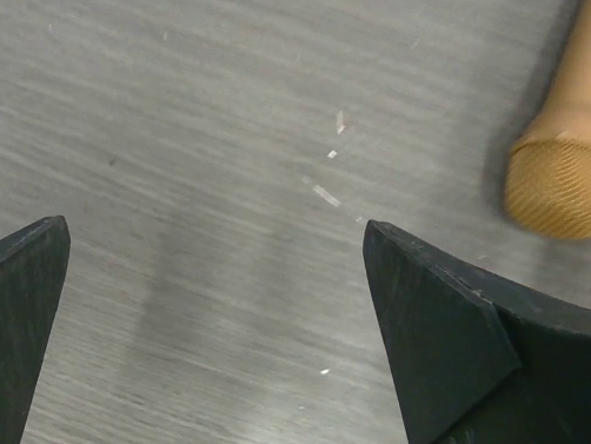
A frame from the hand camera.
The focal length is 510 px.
can u tell if the gold microphone at x=571, y=167 is left or right of gripper
Right
Robot self-check: advance 3 in in gripper direction; still short of the gold microphone at x=571, y=167? Return a boolean.
False
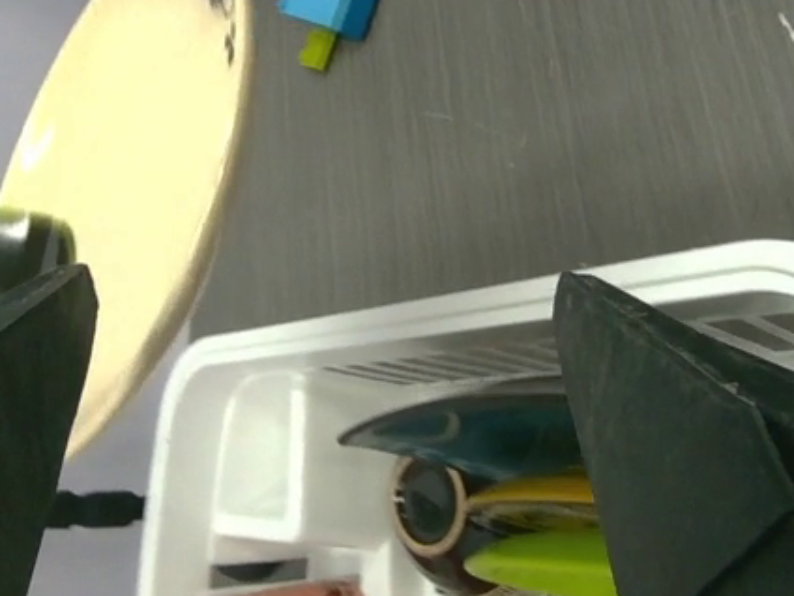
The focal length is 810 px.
can u tell if the cream plate at x=124, y=158 is left or right of gripper
Left
Robot self-check: advance 2 in in gripper direction; still short of the cream plate at x=124, y=158? Return a boolean.
True
